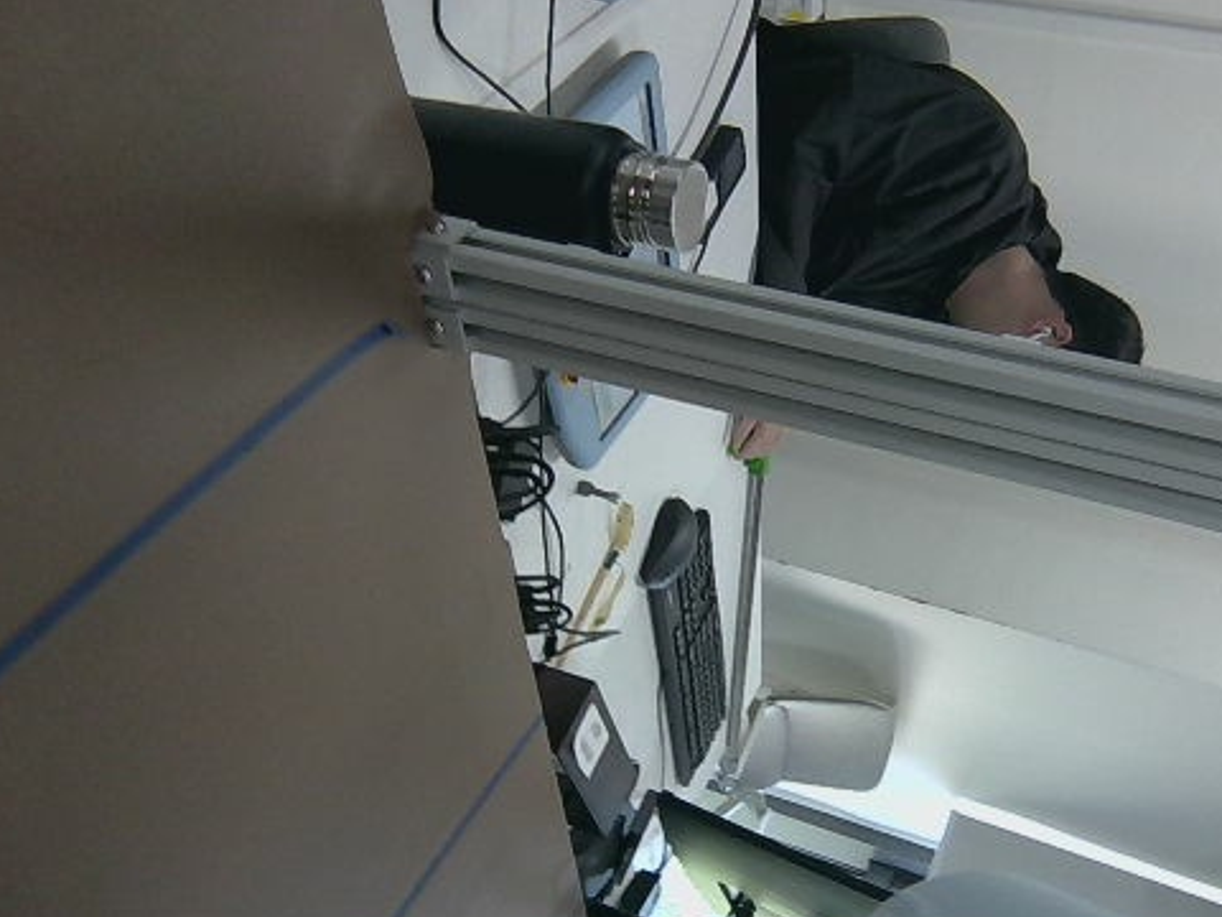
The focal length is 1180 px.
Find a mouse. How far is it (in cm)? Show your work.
Pixel: (675, 533)
Endpoints: (659, 587), (684, 501)
Size in pixels = √((684 - 659)² + (587 - 501)²) = 90 px
Actual size ≈ 10.0 cm
Distance from the camera = focal length × actual size / size in pixels = 1180 × 10.0 / 90 = 131.1 cm
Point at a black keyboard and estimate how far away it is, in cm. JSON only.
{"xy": [686, 615], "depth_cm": 144.7}
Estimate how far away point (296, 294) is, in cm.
54.2
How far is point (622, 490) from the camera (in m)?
1.205
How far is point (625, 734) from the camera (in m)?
1.419
